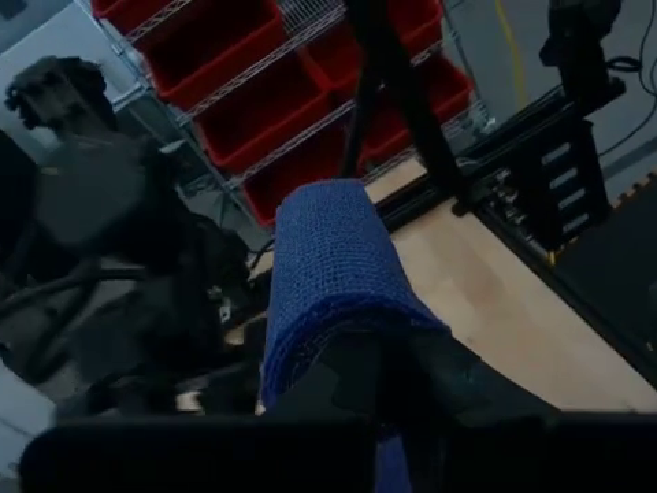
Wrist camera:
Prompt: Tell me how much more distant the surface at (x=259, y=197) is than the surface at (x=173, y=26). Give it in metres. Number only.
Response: 0.35

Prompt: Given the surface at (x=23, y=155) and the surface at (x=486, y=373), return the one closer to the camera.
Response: surface at (x=486, y=373)

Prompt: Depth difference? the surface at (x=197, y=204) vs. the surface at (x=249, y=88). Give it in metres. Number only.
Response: 1.58

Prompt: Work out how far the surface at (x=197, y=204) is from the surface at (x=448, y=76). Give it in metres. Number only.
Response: 2.17

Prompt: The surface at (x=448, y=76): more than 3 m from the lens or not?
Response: no

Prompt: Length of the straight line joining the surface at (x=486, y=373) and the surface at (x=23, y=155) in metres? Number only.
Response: 5.03

